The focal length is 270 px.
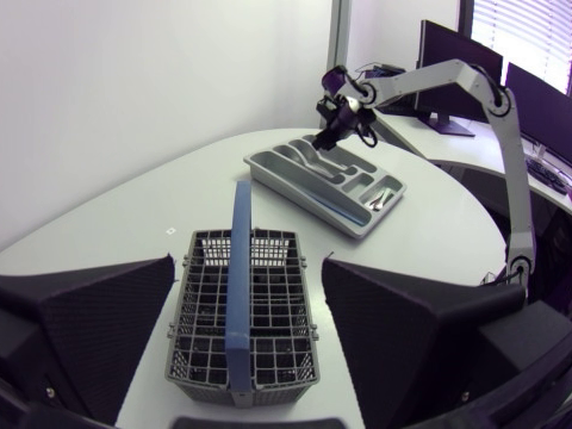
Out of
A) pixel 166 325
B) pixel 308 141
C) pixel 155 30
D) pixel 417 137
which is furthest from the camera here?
pixel 417 137

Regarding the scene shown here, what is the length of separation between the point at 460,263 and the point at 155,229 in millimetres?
677

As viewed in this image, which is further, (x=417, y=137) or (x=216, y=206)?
(x=417, y=137)

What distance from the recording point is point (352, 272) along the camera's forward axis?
0.258 ft

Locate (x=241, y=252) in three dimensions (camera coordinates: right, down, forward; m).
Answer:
(-0.036, 0.031, 0.218)

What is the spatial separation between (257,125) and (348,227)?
0.683 m

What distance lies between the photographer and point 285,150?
761 millimetres

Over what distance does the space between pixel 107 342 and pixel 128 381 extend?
1.9 centimetres

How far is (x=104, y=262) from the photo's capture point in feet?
1.429

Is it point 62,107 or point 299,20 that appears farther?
point 299,20

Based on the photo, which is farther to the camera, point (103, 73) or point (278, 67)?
point (278, 67)

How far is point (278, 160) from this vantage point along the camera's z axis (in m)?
0.711

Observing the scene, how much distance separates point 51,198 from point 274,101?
2.977ft

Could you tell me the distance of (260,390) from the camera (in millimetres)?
213

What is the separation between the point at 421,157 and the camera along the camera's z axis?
92.1 cm

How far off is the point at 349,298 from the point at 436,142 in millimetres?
1271

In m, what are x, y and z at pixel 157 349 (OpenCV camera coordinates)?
(-0.182, 0.205, 0.331)

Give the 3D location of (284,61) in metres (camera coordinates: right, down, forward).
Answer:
(0.005, -0.633, 0.996)

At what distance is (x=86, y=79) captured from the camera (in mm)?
441

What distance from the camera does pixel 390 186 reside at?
71.1cm

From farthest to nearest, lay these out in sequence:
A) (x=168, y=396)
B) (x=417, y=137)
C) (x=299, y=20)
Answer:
(x=417, y=137)
(x=299, y=20)
(x=168, y=396)

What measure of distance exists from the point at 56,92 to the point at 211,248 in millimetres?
511

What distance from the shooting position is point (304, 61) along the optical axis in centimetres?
110.8
